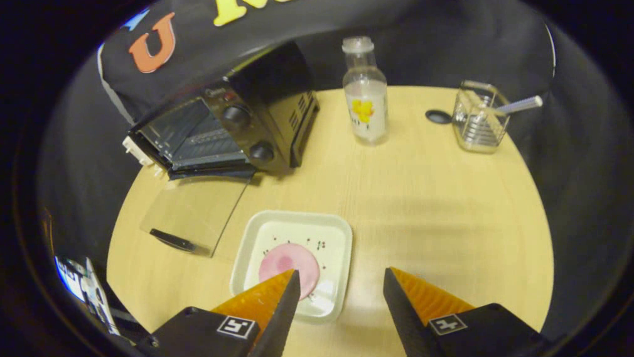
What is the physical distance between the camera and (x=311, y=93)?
390 millimetres

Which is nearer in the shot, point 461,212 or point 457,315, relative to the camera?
point 457,315

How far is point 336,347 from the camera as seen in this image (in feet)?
0.47

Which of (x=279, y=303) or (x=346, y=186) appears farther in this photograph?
(x=346, y=186)

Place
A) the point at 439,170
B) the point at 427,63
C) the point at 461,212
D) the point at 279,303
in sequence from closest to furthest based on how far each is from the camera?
the point at 279,303
the point at 461,212
the point at 439,170
the point at 427,63

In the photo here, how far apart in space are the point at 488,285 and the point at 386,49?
59.2cm

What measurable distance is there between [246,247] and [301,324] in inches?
5.31

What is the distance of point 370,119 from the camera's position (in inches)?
11.26

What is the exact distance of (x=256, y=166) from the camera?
32.4 centimetres

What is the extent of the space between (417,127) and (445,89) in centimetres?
23.6

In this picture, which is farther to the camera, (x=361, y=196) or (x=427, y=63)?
(x=427, y=63)

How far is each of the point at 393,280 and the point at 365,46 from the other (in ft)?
0.91

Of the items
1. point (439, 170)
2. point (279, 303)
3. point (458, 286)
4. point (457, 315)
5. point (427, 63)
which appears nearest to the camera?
point (457, 315)

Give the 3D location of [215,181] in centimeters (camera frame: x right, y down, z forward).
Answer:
(-20.3, 0.3, 37.2)

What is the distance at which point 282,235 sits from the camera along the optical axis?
25.8cm

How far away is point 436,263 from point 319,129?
0.34 metres

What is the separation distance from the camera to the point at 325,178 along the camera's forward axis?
1.010 feet

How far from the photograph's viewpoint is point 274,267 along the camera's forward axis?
226mm

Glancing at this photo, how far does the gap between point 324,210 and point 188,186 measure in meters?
0.33

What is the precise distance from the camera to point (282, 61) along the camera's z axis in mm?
279

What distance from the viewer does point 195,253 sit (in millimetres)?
274

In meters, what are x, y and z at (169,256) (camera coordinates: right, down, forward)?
(-0.292, 0.159, 0.286)

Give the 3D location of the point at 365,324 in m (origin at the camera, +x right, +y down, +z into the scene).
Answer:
(0.047, 0.174, 0.158)
